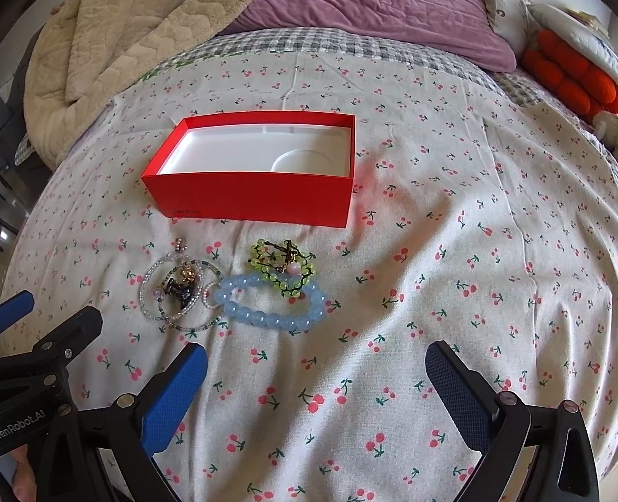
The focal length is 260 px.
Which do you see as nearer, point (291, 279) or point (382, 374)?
point (382, 374)

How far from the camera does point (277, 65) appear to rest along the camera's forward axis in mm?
349

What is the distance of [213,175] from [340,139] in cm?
11.4

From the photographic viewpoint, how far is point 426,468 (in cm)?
11.8

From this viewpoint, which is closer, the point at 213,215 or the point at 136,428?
the point at 136,428

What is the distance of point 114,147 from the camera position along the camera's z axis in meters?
0.31

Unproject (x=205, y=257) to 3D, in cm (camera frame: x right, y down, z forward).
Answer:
(-8.6, 0.4, 20.7)

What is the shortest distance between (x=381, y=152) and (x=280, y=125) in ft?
0.37

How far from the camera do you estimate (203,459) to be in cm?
12.6

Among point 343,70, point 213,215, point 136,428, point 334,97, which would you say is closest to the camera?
point 136,428

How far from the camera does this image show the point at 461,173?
25.2cm

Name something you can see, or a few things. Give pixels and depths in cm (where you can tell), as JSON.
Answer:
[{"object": "bedspread", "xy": [464, 247], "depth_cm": 20.2}, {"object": "orange plush cushion", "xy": [571, 77]}, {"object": "green bead bracelet", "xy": [274, 263]}, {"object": "blue bead bracelet", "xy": [270, 317]}, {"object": "purple quilt", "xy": [359, 5]}, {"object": "open red box", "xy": [253, 192], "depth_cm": 19.3}]

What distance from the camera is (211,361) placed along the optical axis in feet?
0.54

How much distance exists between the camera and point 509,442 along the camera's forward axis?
38mm

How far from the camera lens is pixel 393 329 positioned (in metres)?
0.17

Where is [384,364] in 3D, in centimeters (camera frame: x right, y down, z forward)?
(5.1, 7.7, 16.0)

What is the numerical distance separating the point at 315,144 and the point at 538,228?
0.860 ft

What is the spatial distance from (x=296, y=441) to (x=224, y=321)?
0.10 meters
